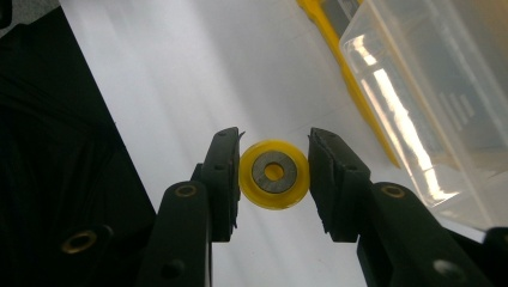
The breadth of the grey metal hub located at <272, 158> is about 1.5 centimeters.
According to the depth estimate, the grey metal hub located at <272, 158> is 9.4 centimeters from the camera.
